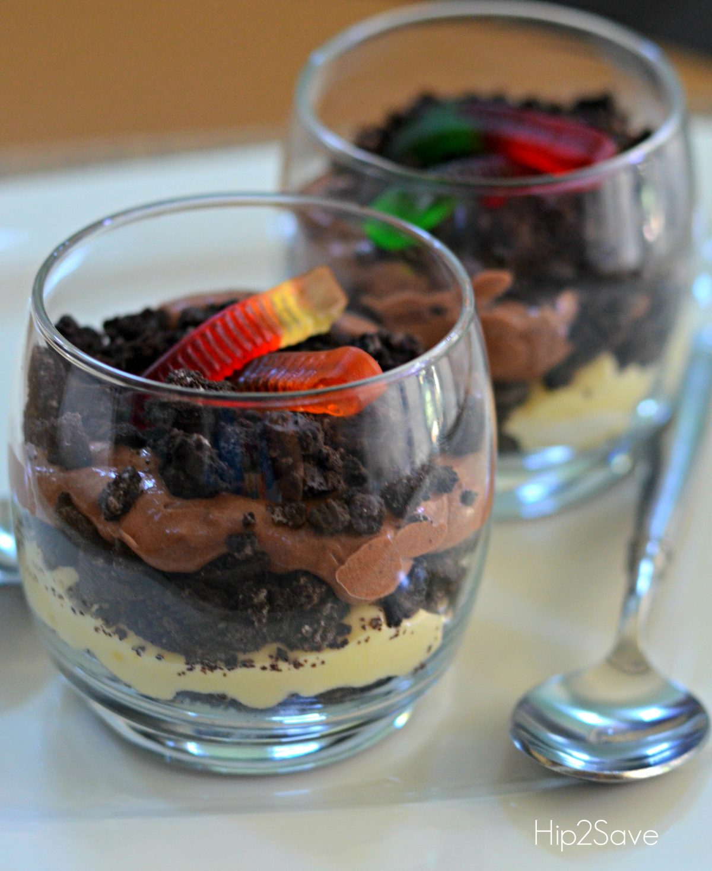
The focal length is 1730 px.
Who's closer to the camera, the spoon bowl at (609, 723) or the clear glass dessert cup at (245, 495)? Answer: the clear glass dessert cup
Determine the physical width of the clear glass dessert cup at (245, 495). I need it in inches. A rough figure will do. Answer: 3 inches
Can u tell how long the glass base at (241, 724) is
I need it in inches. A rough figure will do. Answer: 2 inches
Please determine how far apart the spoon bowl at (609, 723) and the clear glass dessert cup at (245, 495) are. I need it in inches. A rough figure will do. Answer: 3 inches
